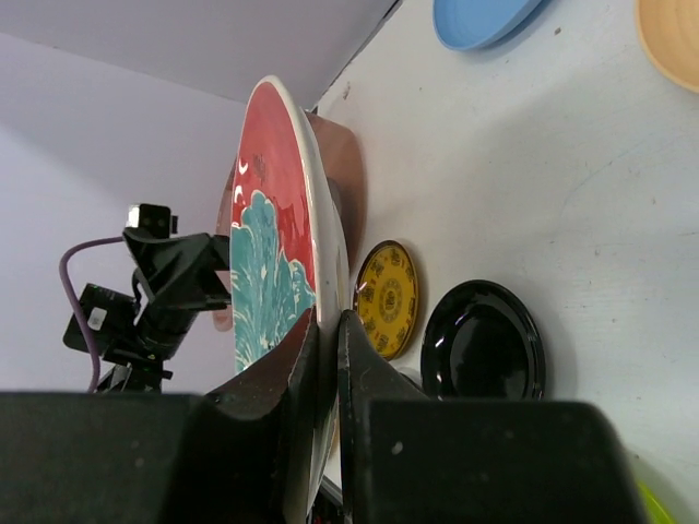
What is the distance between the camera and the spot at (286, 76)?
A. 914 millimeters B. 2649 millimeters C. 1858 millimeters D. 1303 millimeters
A
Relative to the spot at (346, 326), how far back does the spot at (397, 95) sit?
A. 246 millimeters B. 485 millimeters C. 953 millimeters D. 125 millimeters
B
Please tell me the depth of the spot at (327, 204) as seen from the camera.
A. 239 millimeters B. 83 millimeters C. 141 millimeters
C
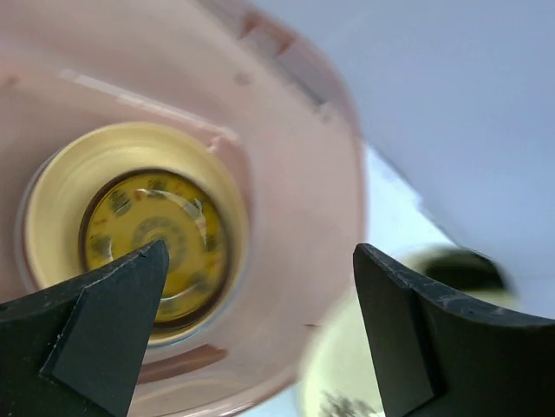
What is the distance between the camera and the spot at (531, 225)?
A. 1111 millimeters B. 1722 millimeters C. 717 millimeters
C
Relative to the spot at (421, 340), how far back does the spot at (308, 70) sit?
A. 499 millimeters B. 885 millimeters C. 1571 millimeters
A
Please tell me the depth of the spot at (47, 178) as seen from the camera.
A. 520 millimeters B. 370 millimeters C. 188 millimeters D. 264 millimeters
D
